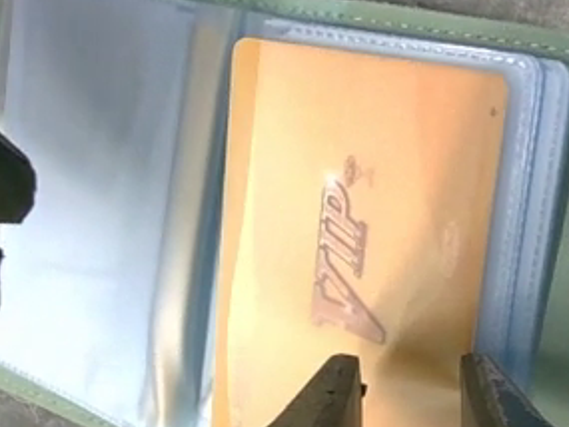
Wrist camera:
Query: Estimate the distance from the camera to pixel (x=564, y=210). Answer in cm. Digits only.
Result: 13.9
Query: What depth would a depth sensor at the camera report for pixel (x=478, y=328) in cm? Digits only.
Result: 14.6
Query: Quick one: depth of pixel (x=178, y=386) in cm? Digits only.
Result: 18.7
Query: please estimate depth for pixel (x=268, y=12)
Answer in cm. Digits only.
Result: 17.3
Query: Which lies at the greater depth: pixel (x=184, y=408) or pixel (x=452, y=388)?
Result: pixel (x=184, y=408)
Query: I'm wondering how far pixel (x=564, y=210) is from pixel (x=478, y=328). Answer in cm. Digits only.
Result: 2.5
